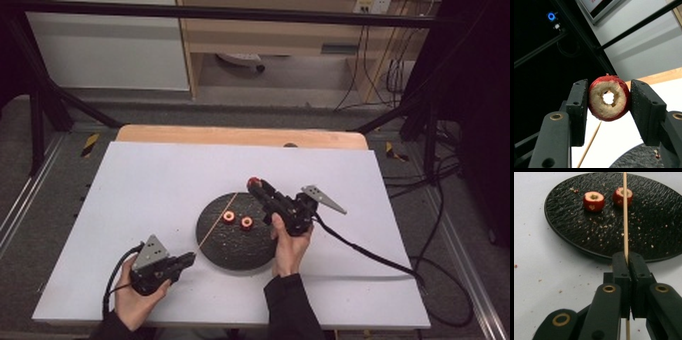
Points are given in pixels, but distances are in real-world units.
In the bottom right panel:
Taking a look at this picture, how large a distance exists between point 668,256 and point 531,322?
0.14 meters

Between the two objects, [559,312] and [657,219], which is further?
[657,219]

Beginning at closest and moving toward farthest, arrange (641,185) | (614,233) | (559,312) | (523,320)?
(559,312) → (523,320) → (614,233) → (641,185)

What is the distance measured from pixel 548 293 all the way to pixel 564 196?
5.59 inches

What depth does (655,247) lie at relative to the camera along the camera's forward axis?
0.17m

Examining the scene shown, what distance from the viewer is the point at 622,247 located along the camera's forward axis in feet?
0.54

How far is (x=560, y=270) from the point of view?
0.524ft

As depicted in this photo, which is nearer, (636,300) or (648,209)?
(636,300)

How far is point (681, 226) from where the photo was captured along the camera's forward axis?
194 millimetres

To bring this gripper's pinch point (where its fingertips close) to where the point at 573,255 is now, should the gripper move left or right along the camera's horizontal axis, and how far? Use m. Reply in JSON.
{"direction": "left", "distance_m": 0.047}

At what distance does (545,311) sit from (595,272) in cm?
5.9

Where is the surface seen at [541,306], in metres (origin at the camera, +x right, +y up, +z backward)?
(-0.048, -0.044, -0.135)

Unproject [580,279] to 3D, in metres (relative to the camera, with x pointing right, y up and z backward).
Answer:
(-0.017, -0.024, -0.154)

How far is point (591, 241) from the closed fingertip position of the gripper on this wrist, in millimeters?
65

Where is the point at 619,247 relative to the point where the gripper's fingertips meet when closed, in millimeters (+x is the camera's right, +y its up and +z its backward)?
(4, 15, -53)

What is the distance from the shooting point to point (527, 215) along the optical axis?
0.710ft

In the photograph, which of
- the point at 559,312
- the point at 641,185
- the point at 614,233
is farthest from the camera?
the point at 641,185

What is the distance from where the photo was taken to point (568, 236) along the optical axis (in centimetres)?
16.1

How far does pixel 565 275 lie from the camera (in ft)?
0.51

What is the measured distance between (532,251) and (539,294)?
55 millimetres

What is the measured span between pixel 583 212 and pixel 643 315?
6.64 inches

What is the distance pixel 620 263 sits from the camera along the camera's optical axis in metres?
0.09

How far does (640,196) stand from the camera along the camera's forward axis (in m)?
0.25

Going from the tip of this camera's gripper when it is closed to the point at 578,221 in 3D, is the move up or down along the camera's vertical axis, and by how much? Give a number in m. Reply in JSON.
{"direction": "up", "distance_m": 0.050}

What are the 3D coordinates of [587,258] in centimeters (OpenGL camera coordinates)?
(-1.2, -0.3, -17.2)

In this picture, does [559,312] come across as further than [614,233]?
No

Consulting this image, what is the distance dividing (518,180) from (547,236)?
164 mm
